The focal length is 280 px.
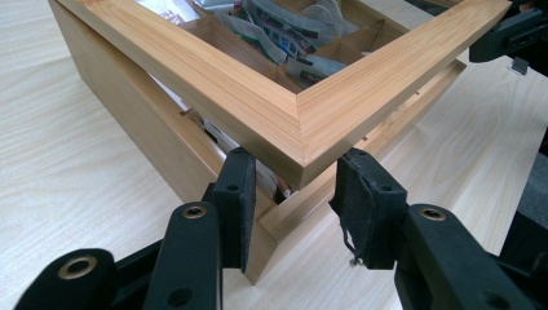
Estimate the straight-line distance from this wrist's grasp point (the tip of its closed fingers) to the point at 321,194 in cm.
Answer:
1.6

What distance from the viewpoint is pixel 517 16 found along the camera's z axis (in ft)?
0.608

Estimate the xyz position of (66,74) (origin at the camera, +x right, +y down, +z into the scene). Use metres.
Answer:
(-0.182, -0.071, 0.244)

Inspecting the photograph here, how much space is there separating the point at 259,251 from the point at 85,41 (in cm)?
17.0

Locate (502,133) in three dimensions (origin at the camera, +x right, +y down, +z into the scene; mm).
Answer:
(252, -24, 307)

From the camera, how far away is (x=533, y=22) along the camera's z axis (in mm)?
184

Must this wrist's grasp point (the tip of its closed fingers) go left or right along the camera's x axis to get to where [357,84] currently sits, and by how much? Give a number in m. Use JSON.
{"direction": "right", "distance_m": 0.020}

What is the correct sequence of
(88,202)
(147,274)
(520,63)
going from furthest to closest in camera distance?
(520,63) → (88,202) → (147,274)

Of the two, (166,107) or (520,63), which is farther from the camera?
(520,63)

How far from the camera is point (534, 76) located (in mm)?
406

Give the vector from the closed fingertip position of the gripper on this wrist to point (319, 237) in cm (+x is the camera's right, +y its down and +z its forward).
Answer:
(2.2, 5.0, 8.2)

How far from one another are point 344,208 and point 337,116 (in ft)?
0.096

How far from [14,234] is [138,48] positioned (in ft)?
0.458

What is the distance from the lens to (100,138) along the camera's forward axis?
21.0 centimetres

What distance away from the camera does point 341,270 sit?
0.184 m

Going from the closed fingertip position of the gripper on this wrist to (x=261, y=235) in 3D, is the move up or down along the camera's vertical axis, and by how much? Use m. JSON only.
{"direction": "down", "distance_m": 0.027}

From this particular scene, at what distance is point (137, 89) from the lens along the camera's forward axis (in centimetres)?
14.8

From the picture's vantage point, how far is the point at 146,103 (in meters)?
0.147

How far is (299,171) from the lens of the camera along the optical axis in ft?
0.252

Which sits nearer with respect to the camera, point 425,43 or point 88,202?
point 425,43

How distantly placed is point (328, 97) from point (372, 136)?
0.073 metres

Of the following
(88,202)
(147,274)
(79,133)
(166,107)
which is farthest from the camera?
(79,133)

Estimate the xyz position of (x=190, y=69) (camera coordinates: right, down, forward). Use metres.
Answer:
(-0.029, -0.030, 0.099)

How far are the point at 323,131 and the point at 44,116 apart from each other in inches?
9.15

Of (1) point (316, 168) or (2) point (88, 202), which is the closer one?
(1) point (316, 168)

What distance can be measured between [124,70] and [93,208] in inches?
3.60

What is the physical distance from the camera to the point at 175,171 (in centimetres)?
16.8
